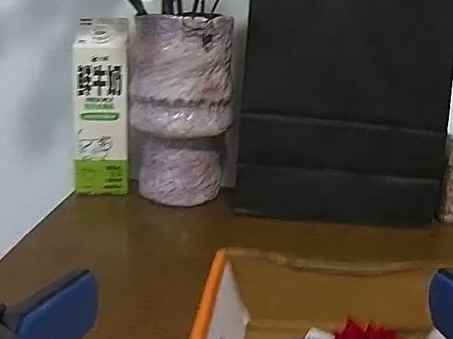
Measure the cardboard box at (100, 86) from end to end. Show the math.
True size ≈ 22.8 cm
Endpoints: (100, 19), (100, 192)
Size in the image = 192 - 19 = 173 px
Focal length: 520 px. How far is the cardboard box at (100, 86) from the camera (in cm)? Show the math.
Distance = focal length × true size / size in the image = 520 × 22.8 / 173 = 68.5 cm
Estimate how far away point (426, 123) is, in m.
0.601
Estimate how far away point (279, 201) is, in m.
0.635
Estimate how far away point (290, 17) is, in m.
0.594
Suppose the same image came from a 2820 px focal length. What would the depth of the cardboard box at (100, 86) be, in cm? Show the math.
Distance = focal length × true size / size in the image = 2820 × 22.8 / 173 = 371.7 cm
